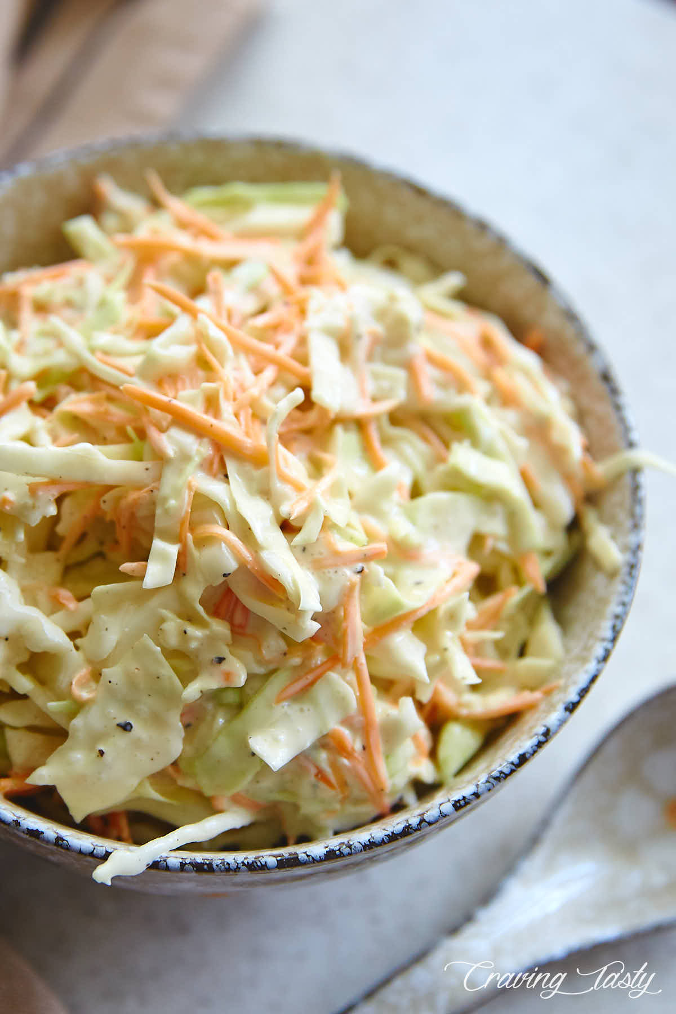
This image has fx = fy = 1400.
Taking its longest dimension, the shredded carrot @ (365, 689) measures about 5 cm.
The range from the camera to the shredded carrot @ (365, 689) is 30 cm.
